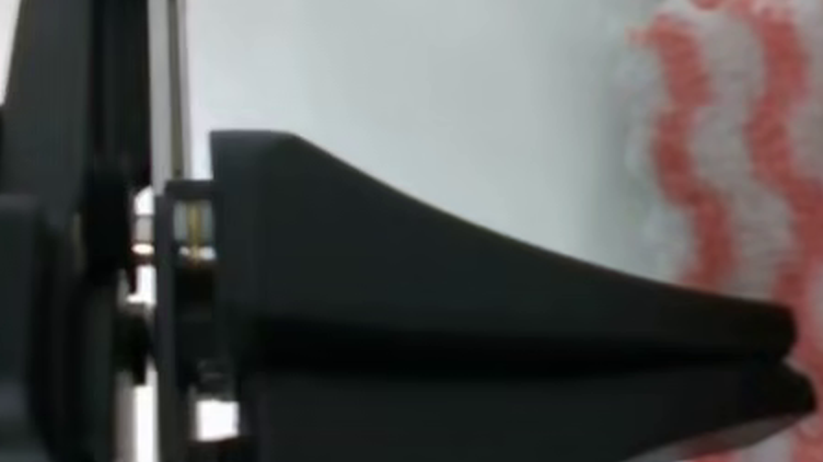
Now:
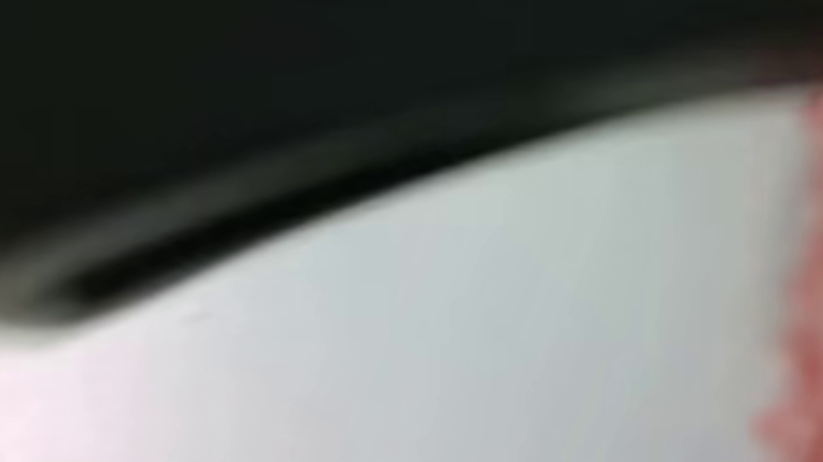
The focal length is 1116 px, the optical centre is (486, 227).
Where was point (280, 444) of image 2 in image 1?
out of view
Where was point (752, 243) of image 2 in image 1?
hidden
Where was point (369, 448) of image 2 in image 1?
out of view
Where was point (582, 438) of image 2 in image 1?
out of view
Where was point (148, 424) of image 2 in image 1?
out of view
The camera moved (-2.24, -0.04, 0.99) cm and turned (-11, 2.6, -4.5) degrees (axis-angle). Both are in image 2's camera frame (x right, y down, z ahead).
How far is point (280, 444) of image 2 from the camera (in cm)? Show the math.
Same point in image 1: out of view, so can't triangulate
Depth by eye ≈ 21.0 cm
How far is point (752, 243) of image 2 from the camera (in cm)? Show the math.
Same point in image 1: hidden, so can't triangulate
Depth by eye ≈ 15.9 cm
